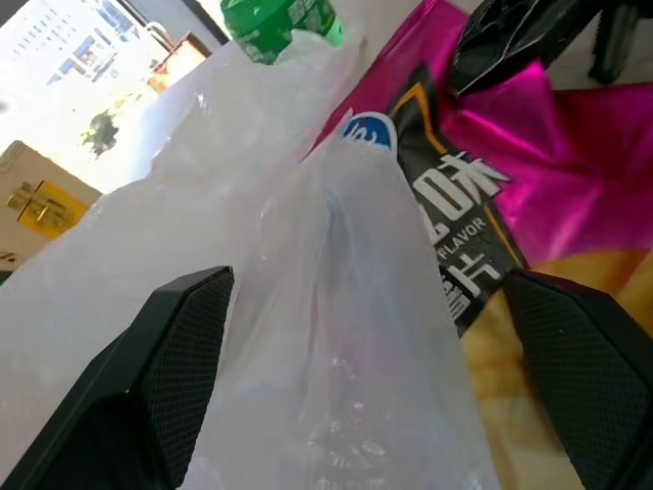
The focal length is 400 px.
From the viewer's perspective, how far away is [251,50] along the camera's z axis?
230 mm

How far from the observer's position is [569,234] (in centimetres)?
10.4

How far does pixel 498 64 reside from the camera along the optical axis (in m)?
0.13

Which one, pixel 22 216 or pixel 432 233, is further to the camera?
pixel 22 216

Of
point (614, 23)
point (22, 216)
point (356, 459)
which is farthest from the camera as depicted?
point (22, 216)

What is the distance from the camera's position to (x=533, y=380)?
8.5 cm

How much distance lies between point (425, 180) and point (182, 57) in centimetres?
104.6

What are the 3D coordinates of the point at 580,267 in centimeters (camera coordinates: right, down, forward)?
(6.2, 0.5, 9.7)

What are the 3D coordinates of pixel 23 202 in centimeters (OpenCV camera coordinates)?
(-25.5, -3.8, 33.7)

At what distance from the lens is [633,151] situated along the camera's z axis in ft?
0.35

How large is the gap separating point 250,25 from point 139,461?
0.726 feet

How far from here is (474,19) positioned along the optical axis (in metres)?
0.14

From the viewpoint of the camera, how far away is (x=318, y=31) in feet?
0.78

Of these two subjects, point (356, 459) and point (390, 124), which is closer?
point (356, 459)

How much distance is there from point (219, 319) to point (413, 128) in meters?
0.09

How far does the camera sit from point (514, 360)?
9.7cm

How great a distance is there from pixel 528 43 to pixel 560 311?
8.8cm
